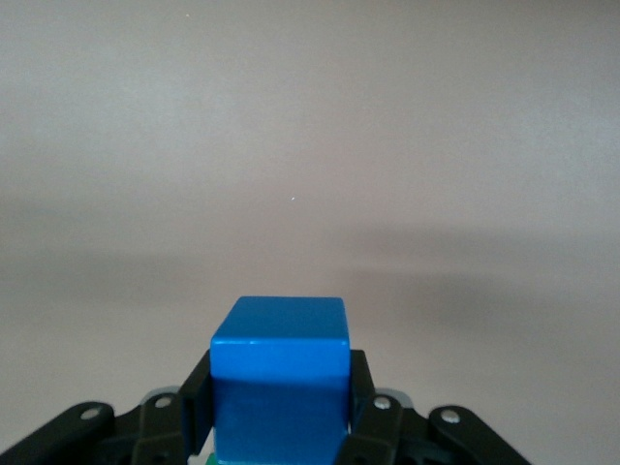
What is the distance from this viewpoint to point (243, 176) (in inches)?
15.82

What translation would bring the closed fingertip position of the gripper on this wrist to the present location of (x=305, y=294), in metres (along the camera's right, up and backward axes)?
(0.003, -0.009, -0.260)

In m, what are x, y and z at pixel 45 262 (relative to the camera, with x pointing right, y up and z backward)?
(-0.309, -0.032, -0.428)

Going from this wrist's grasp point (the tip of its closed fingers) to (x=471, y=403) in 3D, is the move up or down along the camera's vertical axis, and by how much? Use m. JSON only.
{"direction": "down", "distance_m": 0.141}

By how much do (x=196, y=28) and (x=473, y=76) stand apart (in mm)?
284

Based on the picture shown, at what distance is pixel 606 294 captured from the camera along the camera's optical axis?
0.410 metres

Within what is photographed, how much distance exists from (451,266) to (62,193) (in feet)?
1.439

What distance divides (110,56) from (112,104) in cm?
4.7

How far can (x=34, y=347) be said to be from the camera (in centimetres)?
44.9

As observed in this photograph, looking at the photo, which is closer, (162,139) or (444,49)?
(444,49)

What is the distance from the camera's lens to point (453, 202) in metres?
0.399

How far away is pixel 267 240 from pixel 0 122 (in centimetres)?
31.5

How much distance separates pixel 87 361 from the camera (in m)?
0.450

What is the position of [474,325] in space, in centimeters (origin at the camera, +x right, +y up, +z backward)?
(18.3, -10.4, -42.3)

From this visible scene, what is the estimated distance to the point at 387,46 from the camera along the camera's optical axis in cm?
37.2

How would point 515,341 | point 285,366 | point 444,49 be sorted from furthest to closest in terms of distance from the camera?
point 515,341 > point 444,49 > point 285,366

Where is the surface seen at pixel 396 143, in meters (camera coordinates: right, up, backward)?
(0.088, 0.094, -0.389)

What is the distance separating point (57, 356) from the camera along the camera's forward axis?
1.477ft

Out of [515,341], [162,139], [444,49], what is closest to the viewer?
[444,49]

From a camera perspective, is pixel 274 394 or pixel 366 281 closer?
pixel 274 394

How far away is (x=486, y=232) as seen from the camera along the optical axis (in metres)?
0.403

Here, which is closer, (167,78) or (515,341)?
(167,78)

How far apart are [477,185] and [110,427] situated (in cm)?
38.5

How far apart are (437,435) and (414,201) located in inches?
12.56

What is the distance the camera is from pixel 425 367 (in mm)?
434

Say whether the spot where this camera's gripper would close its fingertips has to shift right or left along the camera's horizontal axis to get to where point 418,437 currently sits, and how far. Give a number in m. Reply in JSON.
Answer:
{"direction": "right", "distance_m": 0.041}

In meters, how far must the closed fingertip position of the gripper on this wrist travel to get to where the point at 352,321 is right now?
0.272
